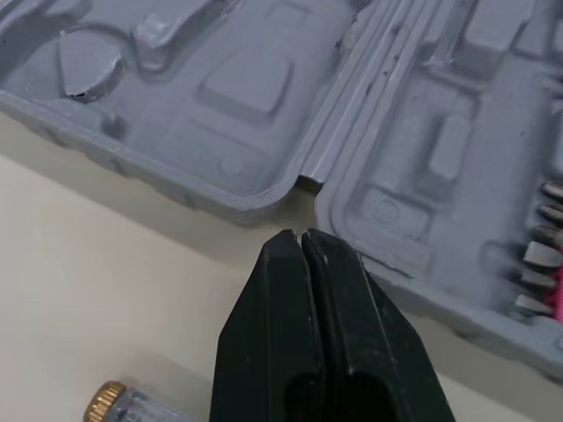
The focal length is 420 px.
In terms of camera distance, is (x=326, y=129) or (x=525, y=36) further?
(x=525, y=36)

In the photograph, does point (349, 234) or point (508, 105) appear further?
point (508, 105)

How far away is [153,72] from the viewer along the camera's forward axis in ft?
0.488

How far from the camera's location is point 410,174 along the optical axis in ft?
0.443

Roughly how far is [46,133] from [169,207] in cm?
4.9

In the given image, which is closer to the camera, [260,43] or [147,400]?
[147,400]

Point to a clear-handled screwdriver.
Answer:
(141, 421)

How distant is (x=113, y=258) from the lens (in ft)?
0.423

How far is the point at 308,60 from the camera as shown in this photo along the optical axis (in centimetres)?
15.5

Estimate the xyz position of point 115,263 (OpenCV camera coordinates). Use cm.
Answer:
(-5.2, 1.6, 12.8)

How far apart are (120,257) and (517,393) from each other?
0.121 metres

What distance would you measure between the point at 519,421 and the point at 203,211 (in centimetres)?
10.6

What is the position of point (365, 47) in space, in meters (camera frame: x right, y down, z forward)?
(0.029, -0.056, 0.144)

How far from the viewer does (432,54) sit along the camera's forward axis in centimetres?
15.2

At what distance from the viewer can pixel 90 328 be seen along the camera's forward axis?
0.121 m

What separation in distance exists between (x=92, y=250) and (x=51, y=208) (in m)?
0.021

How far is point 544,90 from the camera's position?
0.152 m

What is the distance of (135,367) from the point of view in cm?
11.7
